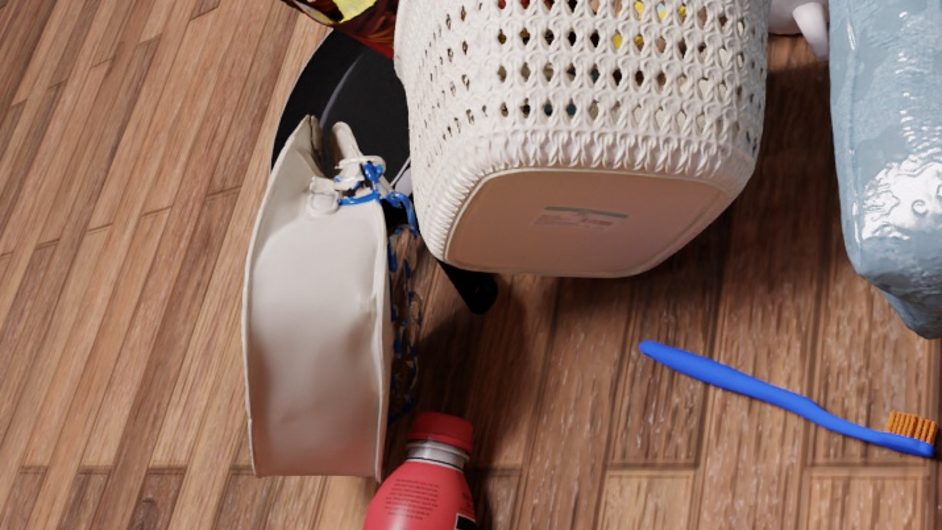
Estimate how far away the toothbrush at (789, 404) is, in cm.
58.0
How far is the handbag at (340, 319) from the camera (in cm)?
71.9
